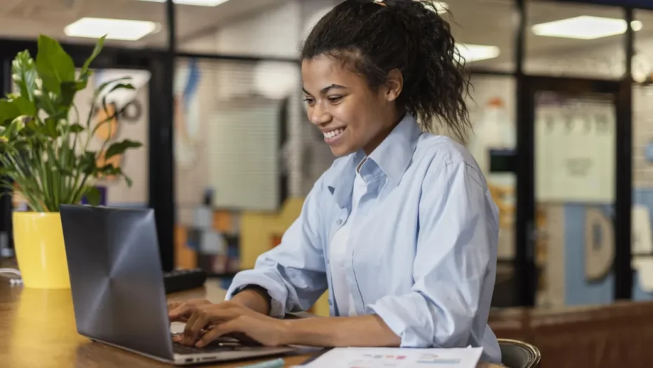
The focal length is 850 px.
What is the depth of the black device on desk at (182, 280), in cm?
214.6
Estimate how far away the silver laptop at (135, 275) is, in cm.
125.0
